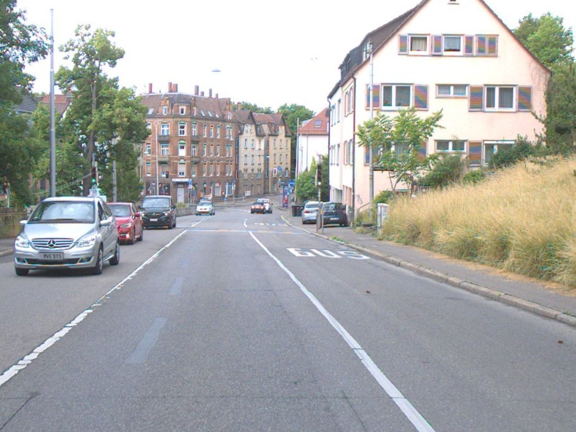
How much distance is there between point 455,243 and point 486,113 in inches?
1053

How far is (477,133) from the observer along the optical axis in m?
48.6

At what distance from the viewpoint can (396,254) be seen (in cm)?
2492

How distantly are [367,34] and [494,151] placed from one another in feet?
32.3

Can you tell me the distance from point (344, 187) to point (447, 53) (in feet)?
42.2

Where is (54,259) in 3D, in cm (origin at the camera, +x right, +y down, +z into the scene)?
(-489, 87, 1811)

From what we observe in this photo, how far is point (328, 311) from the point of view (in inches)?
483

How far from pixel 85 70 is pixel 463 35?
26.9 meters

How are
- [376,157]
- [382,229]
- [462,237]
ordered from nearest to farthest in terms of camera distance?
[462,237], [382,229], [376,157]

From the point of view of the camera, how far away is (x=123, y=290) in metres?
14.9

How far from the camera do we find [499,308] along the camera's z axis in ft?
43.8

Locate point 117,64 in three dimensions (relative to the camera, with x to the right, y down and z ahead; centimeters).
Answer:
(-1212, -1023, 6132)

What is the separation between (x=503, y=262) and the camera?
64.9 feet

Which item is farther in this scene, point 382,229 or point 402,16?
point 402,16

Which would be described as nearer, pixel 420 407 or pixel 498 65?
pixel 420 407

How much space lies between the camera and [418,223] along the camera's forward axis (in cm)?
2985

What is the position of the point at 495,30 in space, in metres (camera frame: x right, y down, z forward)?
(11.44, -9.79, 48.30)

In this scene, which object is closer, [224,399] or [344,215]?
[224,399]

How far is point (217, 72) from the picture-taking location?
42591 millimetres

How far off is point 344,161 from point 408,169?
33.2ft

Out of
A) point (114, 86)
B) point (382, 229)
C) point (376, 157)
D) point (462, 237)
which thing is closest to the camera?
point (462, 237)

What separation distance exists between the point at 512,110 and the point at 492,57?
2989mm

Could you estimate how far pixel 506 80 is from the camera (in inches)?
1908
